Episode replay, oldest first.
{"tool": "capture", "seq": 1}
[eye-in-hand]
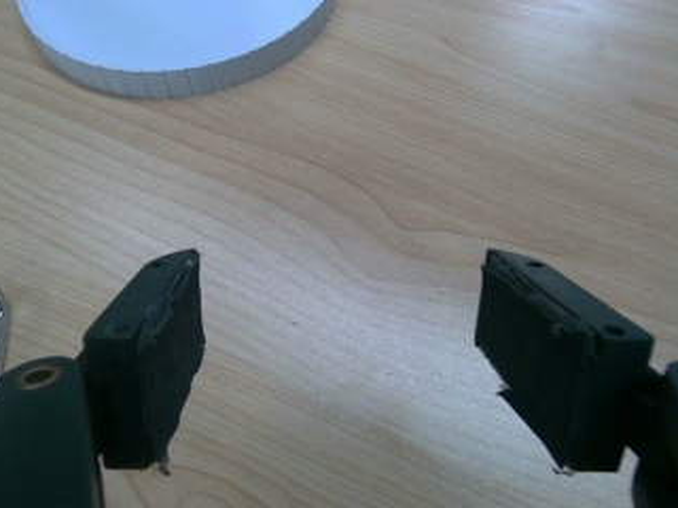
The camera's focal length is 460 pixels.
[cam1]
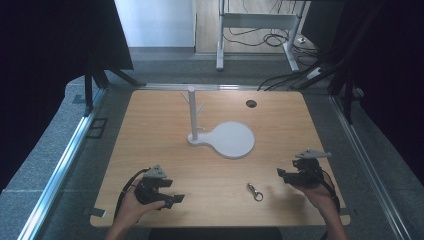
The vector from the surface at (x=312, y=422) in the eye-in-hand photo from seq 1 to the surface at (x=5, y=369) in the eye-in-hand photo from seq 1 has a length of 109 mm.
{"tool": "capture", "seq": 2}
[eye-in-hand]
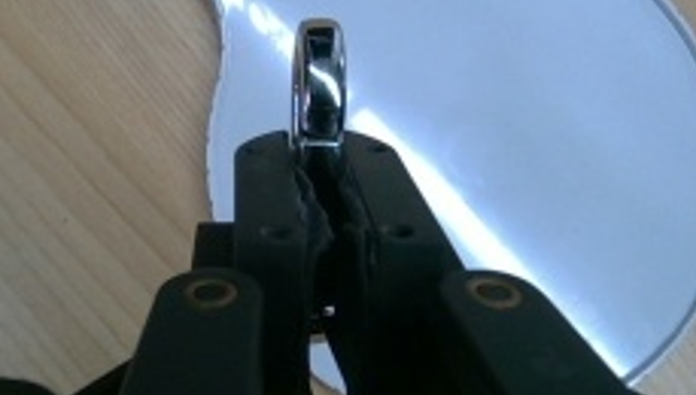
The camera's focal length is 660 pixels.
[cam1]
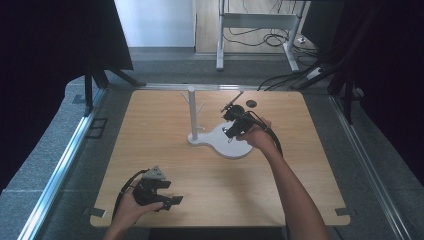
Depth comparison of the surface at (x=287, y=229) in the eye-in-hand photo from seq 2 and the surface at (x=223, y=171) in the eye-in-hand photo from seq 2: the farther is the surface at (x=223, y=171) in the eye-in-hand photo from seq 2.
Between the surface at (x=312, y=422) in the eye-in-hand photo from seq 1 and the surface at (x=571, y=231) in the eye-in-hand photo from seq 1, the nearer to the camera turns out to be the surface at (x=312, y=422) in the eye-in-hand photo from seq 1.
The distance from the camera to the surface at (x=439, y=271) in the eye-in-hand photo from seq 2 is 82 mm.
